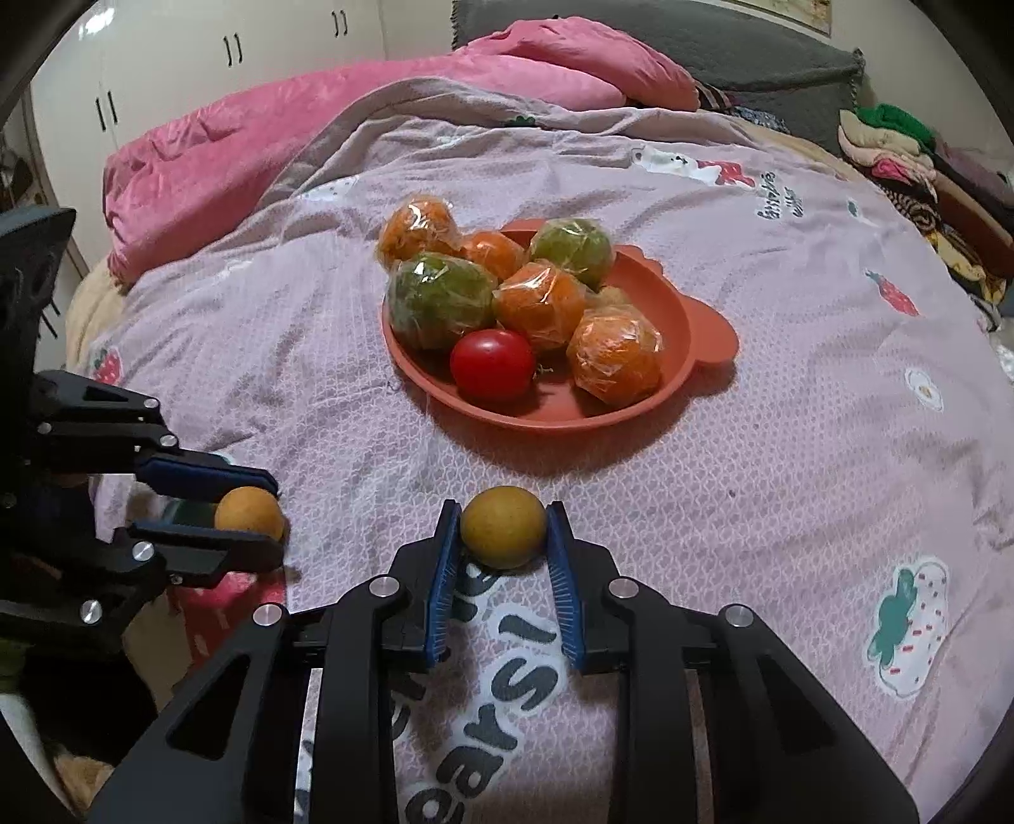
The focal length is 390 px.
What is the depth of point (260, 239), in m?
0.293
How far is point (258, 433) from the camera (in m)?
0.151
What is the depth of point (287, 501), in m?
0.133
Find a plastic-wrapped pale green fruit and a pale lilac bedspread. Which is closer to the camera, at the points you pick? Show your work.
Plastic-wrapped pale green fruit: at (438, 296), depth ≈ 14.6 cm
Pale lilac bedspread: at (818, 490), depth ≈ 10.4 cm
Depths: 10.4 < 14.6
Closer: pale lilac bedspread
